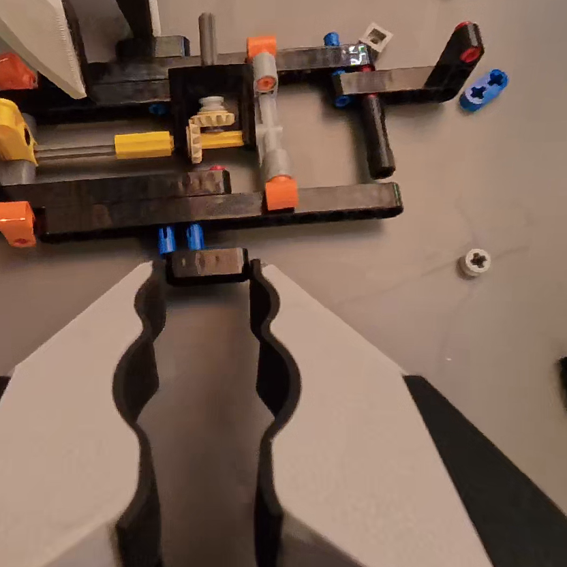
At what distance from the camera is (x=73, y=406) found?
3.20 inches

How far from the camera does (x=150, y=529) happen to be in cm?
7.2

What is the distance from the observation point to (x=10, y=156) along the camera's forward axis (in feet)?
0.495

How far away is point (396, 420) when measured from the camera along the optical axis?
8.7 cm
